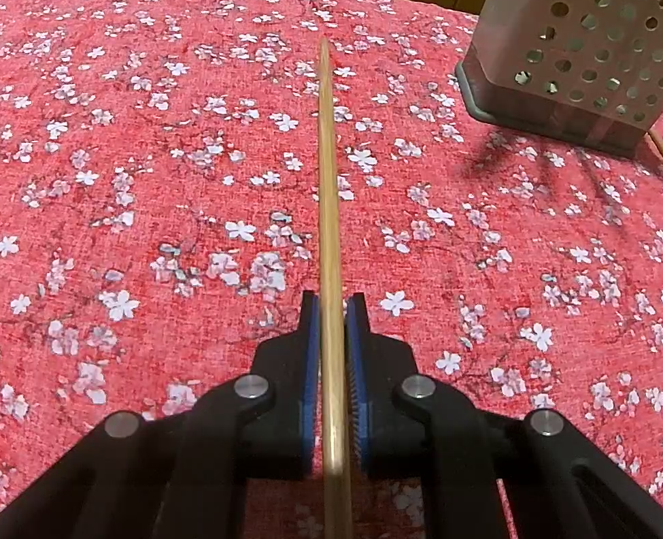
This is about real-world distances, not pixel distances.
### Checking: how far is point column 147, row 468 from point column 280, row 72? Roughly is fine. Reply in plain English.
The distance of point column 147, row 468 from point column 280, row 72 is about 19 centimetres.

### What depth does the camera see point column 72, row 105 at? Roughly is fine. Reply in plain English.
Point column 72, row 105 has a depth from the camera of 16 centimetres.

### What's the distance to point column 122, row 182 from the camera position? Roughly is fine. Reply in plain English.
From the viewpoint of this photo, point column 122, row 182 is 14 centimetres away.

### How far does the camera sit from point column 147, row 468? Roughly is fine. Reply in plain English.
The estimated depth of point column 147, row 468 from the camera is 6 centimetres.

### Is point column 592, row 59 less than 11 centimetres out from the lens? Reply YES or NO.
NO.

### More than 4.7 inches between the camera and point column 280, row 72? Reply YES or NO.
YES.

